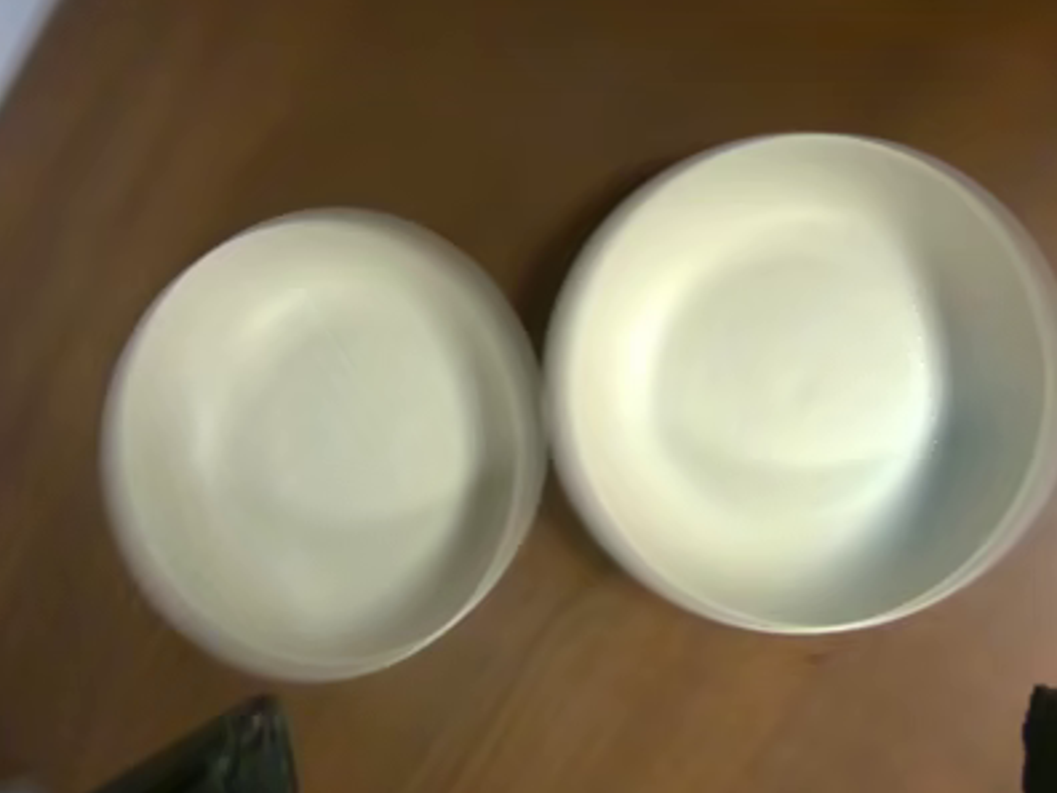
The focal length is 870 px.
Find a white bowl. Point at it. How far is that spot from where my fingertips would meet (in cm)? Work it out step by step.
Where the fingertips would meet: pixel (636, 742), depth: about 9.5 cm
White bowl: pixel (810, 359), depth: about 39.3 cm
Forward = object depth - fingertip depth = 39.3 - 9.5 = 29.8 cm
Right of the fingertips: about 7.8 cm
Down from the fingertips: about -6.4 cm
Distance = sqrt(forward^2 + right^2 + down^2) = sqrt(29.8^2 + 7.8^2 + (-6.4)^2) = 31.5 cm
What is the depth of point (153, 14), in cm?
44.8
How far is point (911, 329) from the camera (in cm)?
38.8
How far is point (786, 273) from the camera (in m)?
0.394
